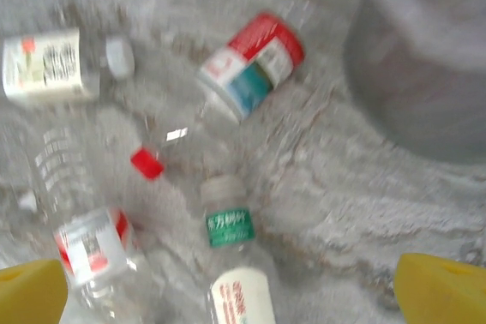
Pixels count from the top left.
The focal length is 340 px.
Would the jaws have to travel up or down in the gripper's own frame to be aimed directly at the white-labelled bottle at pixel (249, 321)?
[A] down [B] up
[A]
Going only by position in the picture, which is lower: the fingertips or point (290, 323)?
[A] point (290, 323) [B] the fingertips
[A]
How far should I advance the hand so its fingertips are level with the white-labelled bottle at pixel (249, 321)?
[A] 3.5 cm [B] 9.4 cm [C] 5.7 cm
[B]
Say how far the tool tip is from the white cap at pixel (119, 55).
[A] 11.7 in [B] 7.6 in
[A]
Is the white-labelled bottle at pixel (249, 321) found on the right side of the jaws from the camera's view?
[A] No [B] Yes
[B]
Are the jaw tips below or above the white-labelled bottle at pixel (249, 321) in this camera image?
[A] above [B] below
[A]
